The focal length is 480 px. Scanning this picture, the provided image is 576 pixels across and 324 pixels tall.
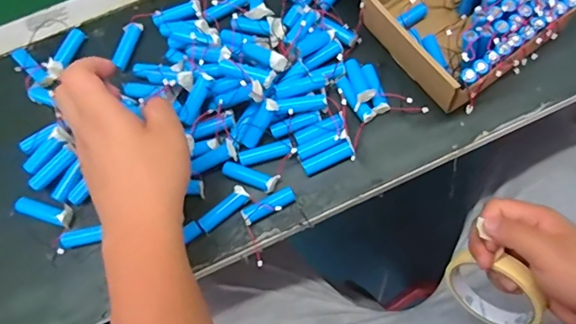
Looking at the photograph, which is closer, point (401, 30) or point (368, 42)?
point (401, 30)

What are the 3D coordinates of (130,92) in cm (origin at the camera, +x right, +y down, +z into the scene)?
(-15.5, -7.0, 49.2)

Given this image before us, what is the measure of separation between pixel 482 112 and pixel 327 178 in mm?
164

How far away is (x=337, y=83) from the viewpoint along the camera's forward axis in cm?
47.2

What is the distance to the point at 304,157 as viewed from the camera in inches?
17.70

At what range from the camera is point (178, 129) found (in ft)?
1.280

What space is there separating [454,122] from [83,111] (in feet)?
1.062

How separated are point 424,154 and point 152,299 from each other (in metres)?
0.268

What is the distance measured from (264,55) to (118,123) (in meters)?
0.164

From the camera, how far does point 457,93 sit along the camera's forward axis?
414 mm

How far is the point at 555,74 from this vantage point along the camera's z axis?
0.453 meters

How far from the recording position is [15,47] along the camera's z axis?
0.545 m

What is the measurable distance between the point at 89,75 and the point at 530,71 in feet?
1.301

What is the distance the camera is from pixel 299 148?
0.451 m

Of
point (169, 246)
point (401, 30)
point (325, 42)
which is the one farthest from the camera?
point (325, 42)

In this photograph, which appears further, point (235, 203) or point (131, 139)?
point (235, 203)

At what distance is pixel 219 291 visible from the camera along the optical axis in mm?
578

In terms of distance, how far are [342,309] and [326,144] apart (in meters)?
0.241

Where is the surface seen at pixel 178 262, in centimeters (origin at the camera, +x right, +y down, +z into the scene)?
(-8.0, 7.4, 36.3)

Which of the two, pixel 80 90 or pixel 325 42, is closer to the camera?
pixel 80 90

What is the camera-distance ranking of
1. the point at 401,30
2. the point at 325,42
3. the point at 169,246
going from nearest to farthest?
the point at 169,246, the point at 401,30, the point at 325,42

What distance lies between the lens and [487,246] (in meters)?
0.389

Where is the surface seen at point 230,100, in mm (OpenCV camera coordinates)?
(-53, -59, 461)
